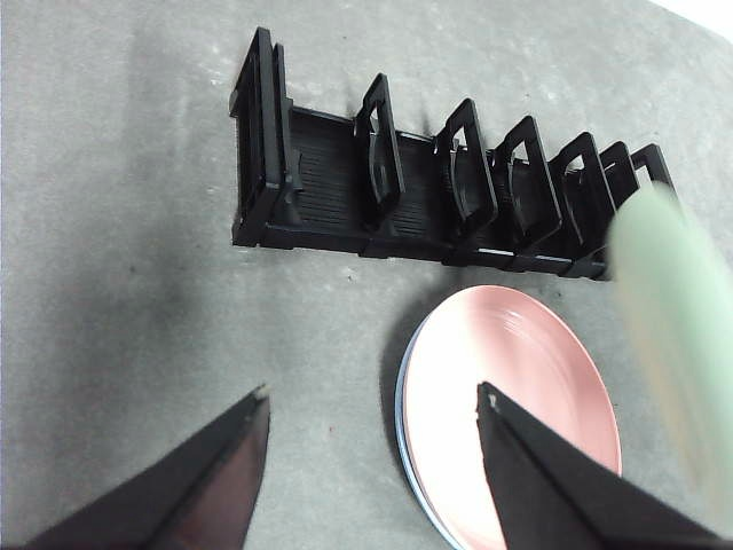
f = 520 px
What's the distance to the point at (659, 213) from the camera position? roughly 27.1 cm
How far away does the dark grey table at (138, 322) sit from the point where this was shot? roughly 30.7 cm
Of the two, the point at (204, 337) and the rack at (446, 194), which is closest to the camera? the point at (204, 337)
Is the point at (418, 97) less than 80 cm away from where the picture was taken? yes
Tell me how far into the scene the point at (250, 434) sits, measured from the camera. roughly 10.4 cm
Is the point at (139, 533) nearer the camera than the point at (147, 330), or is it the reverse? the point at (139, 533)
How far away does the point at (688, 385) sit from the point where this was shot? roughly 22.5 cm
